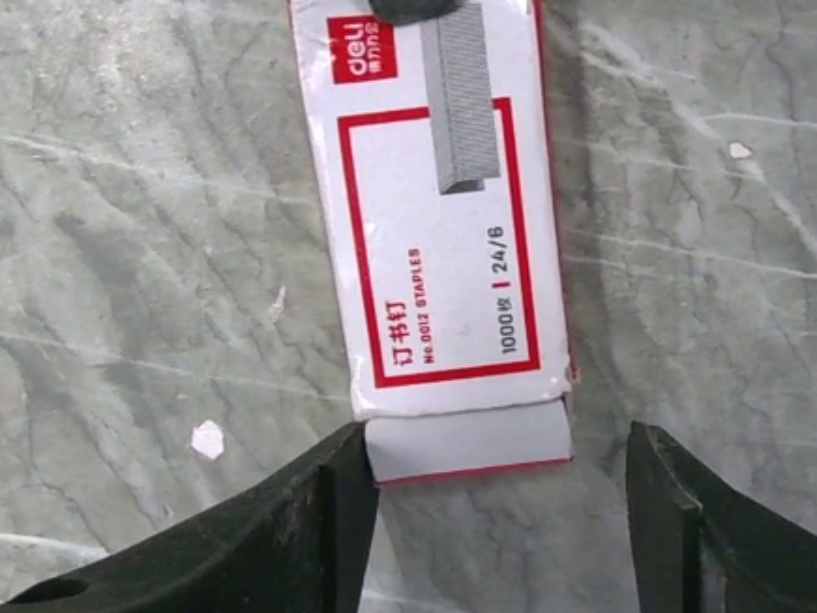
Q: Quick one: lateral offset from the jaws to the small red-and-white cardboard box seen at (448, 259)?
A: 0.3 inches to the left
Q: How far does the TCP still need to travel forward to reach the level of the small red-and-white cardboard box seen at (448, 259)?
A: 0.4 inches
